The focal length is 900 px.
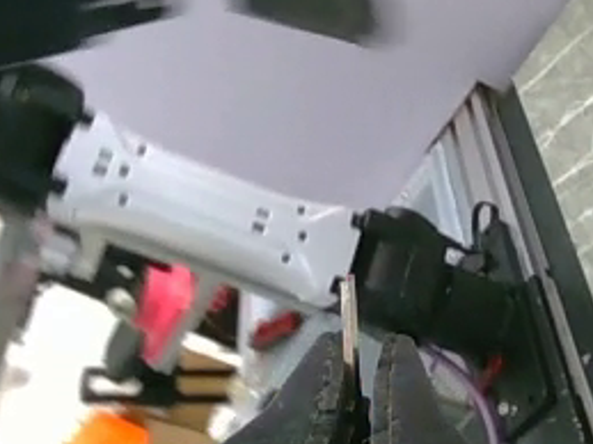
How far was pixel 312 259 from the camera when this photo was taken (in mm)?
607

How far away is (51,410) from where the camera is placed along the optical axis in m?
2.74

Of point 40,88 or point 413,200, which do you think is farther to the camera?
point 413,200

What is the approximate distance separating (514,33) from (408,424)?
2.601 ft

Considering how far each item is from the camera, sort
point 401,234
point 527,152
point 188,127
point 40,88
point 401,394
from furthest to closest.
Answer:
point 188,127 > point 527,152 > point 401,234 > point 40,88 > point 401,394

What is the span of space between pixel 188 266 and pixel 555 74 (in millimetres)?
363

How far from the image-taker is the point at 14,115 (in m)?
0.57

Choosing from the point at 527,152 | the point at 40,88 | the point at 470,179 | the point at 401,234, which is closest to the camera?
the point at 40,88

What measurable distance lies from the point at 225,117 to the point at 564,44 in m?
0.34

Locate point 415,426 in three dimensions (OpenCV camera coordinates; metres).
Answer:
(0.013, 0.023, 0.100)

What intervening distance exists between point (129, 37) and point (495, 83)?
0.35 m

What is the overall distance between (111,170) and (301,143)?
36.5 centimetres

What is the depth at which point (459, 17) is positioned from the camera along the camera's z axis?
2.735 ft

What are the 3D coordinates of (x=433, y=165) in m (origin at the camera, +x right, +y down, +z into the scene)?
(0.142, -0.057, 0.915)

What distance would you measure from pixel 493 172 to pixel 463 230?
0.190ft

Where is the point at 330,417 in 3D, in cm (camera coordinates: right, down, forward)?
(0.4, 2.3, 10.5)

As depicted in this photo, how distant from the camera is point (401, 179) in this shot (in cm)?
95.3

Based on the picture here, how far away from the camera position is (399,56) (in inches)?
33.96

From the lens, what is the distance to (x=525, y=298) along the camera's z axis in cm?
66.0

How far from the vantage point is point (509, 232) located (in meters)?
0.73

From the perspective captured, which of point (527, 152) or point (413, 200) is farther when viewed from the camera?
point (413, 200)

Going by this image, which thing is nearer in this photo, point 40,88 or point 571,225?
point 40,88

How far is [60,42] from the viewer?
210 millimetres
